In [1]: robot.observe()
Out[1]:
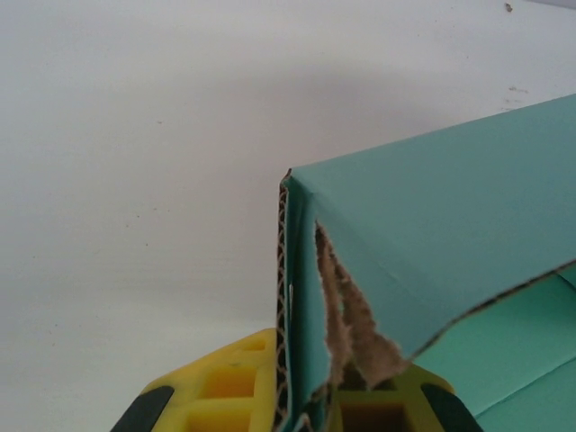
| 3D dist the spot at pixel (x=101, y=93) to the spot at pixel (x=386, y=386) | 26.7 centimeters. |
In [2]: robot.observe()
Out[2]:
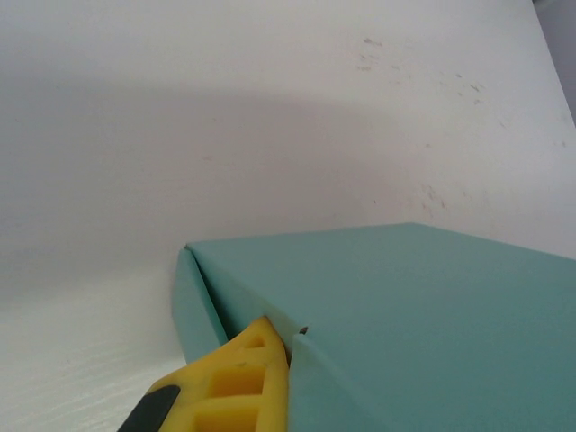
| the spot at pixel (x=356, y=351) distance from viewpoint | 7.3 centimeters. |
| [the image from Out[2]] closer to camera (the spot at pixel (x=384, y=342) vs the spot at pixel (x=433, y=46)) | The spot at pixel (x=384, y=342). |
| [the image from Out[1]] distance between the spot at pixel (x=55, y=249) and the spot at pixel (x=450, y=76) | 35.3 centimeters. |
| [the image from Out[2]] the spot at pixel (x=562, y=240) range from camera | 39.0 centimeters. |
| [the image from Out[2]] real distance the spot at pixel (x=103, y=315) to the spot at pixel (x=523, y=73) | 51.9 centimeters. |
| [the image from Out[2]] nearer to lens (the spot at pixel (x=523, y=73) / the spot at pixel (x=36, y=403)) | The spot at pixel (x=36, y=403). |
